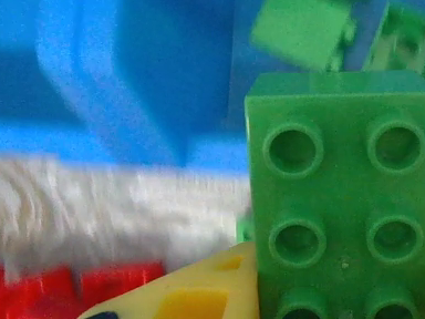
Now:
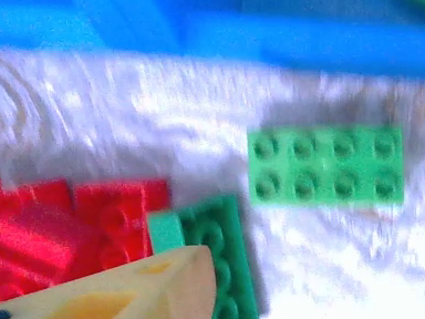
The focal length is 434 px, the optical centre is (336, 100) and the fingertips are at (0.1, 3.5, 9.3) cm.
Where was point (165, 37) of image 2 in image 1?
[168, 152]
